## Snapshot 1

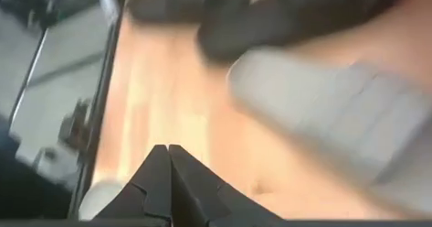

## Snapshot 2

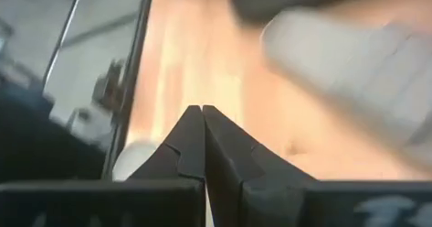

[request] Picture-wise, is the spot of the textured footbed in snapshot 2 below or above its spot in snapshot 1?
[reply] Above.
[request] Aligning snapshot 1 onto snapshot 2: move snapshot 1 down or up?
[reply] Up.
